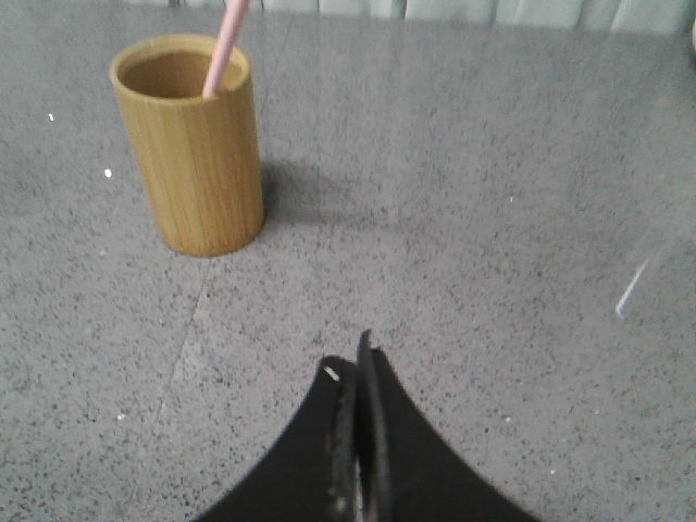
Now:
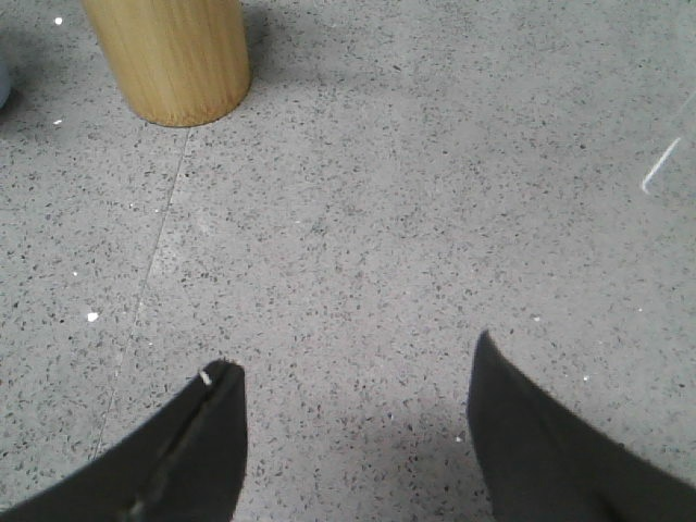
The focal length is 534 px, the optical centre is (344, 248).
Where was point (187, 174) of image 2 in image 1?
[208, 295]
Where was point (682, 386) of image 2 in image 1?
[637, 479]
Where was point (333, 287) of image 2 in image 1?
hidden
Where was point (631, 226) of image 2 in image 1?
[584, 340]
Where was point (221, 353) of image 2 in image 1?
[231, 449]
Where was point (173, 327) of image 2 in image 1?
[190, 426]
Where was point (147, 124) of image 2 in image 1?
[177, 254]
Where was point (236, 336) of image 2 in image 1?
[245, 434]
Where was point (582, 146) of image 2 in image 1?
[539, 273]
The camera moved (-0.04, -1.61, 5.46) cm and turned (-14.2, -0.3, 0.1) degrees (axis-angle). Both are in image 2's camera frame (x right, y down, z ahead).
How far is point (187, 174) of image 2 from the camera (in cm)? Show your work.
In image 1: (208, 295)
Lens distortion: small
Corrected for the turn = (208, 295) rotated by (14.2, 0.3, -0.1) degrees = (210, 162)
Shift in x = 210 - 187 = 23 px
Pixels from centre = 210 - 344 = -134 px
Depth = (focal length × move right - pixels from centre × move ahead) / shift = (534 × (-0.04) - (-134) × 5.46) / 23 = (-21.36 - (-731.64)) / 23 = 710.28 / 23 = 30.9 cm
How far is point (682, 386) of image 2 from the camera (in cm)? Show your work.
In image 1: (637, 479)
Lens distortion: small
Corrected for the turn = (637, 479) rotated by (14.2, 0.3, -0.1) degrees = (620, 334)
Shift in x = 620 - 682 = -62 px
Pixels from centre = 620 - 344 = 276 px
Depth = (focal length × move right - pixels from centre × move ahead) / shift = (534 × (-0.04) - 276 × 5.46) / (-62) = (-21.36 - 1506.96) / (-62) = -1528.32 / (-62) = 24.7 cm
